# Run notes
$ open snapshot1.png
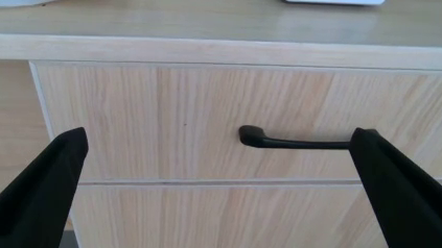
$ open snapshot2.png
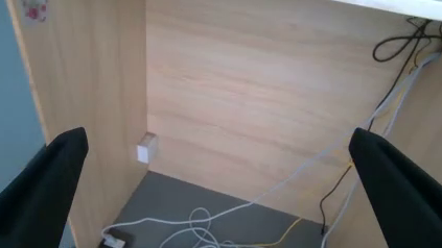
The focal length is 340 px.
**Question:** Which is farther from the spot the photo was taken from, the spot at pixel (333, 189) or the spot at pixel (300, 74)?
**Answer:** The spot at pixel (333, 189).

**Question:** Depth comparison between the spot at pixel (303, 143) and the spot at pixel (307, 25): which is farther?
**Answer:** The spot at pixel (303, 143).

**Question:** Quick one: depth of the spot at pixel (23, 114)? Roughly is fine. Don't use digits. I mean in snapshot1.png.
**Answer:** Thirty-three inches.

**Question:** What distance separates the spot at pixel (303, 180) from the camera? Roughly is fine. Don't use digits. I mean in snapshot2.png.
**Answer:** Forty-eight inches.

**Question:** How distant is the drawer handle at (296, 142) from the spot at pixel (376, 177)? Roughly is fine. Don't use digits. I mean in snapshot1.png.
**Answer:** Seven inches.

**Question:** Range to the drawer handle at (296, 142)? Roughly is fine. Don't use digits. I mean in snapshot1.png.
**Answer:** Twelve inches.

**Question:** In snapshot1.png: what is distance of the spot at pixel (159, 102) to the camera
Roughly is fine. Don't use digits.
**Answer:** Ten inches.

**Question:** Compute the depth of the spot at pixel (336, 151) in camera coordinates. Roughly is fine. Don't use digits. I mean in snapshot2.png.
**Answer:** Forty-three inches.

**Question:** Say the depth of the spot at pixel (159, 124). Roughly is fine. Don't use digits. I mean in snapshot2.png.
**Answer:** Forty-nine inches.

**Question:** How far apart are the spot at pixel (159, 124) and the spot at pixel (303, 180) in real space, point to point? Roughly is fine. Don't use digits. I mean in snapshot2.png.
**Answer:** Twenty-one inches.

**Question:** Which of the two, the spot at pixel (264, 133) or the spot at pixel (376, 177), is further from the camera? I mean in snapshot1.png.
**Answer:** The spot at pixel (264, 133).

